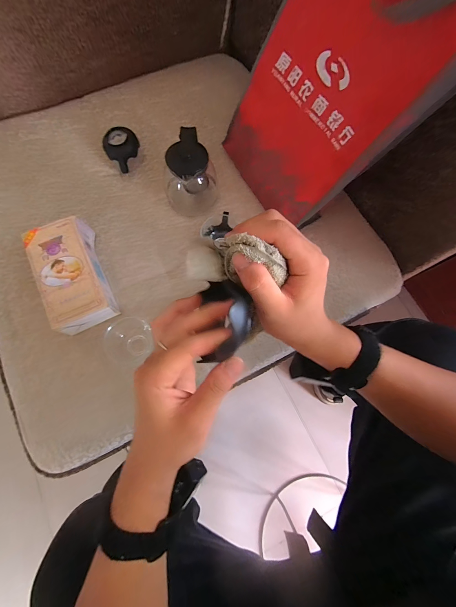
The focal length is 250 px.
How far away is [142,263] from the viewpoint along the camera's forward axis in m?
0.508

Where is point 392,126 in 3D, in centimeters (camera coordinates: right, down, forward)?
(23.1, -24.9, 35.5)

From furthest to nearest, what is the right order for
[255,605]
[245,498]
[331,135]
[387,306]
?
[387,306], [245,498], [331,135], [255,605]

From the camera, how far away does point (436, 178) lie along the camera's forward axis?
426 millimetres

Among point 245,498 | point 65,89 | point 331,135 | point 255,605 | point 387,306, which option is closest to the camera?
point 255,605

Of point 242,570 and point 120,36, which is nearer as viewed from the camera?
point 242,570

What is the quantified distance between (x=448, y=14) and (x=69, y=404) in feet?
2.362

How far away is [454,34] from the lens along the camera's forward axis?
26.9 cm

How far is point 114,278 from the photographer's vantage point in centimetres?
49.7

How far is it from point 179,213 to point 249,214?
0.497ft

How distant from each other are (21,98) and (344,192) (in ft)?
2.544

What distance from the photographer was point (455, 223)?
0.433m

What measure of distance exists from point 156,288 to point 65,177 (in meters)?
0.345

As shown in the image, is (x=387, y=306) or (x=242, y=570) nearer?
(x=242, y=570)

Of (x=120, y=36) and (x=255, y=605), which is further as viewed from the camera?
(x=120, y=36)

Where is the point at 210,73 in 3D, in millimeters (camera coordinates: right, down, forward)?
(-45, -599, 657)

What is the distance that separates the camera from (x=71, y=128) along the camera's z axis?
1.927 feet

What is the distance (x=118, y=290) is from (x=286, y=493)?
2.448ft

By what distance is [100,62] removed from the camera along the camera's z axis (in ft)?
1.978

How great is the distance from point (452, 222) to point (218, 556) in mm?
649

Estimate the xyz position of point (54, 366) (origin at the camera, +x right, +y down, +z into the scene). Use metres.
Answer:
(-0.305, 0.110, 0.444)

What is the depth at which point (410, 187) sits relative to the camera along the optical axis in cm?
46.6

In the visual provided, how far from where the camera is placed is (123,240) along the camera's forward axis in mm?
521
